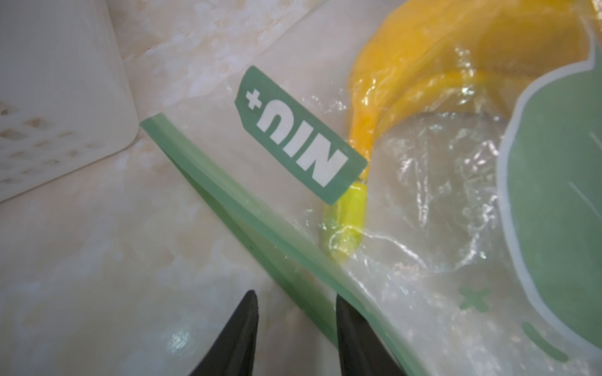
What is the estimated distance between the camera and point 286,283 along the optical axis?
0.110 metres

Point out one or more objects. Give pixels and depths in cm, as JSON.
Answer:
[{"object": "green zip strip", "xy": [224, 191], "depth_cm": 12.5}]

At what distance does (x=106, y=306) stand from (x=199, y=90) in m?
0.132

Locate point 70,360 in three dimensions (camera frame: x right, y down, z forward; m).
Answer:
(-0.108, 0.079, 0.100)

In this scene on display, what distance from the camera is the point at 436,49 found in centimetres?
10.8

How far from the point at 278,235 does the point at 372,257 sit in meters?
0.052

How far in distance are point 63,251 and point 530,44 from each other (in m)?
0.269

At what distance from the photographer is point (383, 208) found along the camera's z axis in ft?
0.396

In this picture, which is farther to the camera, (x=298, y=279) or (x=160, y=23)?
(x=160, y=23)

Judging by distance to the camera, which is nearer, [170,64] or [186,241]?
[186,241]

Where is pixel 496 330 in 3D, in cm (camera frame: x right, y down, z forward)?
(9.7, 6.7, 10.2)

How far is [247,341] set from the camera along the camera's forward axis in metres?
0.076

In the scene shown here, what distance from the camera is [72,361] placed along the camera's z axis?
0.100 meters

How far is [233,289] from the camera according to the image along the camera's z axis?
0.360 ft

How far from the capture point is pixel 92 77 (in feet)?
0.324

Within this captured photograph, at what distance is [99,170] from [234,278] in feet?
0.356

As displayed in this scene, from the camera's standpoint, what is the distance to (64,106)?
0.091 m

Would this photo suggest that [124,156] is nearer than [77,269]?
No
